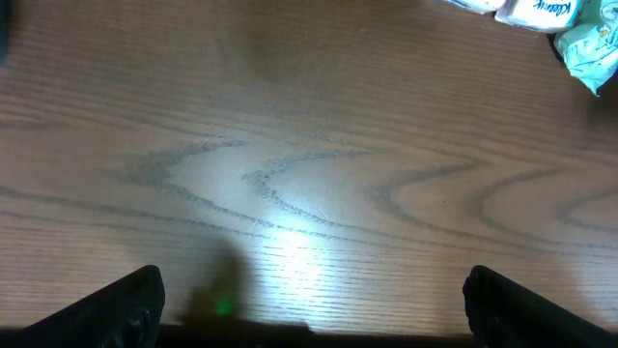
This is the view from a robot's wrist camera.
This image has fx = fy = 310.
Question: How far are you from the teal packet at pixel (586,44)? Measure from the fingertips. Round it.
Answer: around 30 cm

